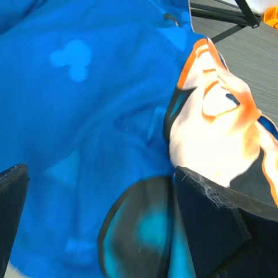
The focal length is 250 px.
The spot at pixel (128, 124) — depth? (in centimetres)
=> 22.6 centimetres
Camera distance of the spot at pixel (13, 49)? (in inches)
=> 8.3 inches
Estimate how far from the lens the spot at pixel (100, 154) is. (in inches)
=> 8.7 inches
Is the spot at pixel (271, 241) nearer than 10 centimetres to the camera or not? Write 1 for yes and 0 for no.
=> 1
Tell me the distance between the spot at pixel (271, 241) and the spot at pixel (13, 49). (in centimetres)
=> 23.1 centimetres
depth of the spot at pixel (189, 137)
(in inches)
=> 9.1 inches
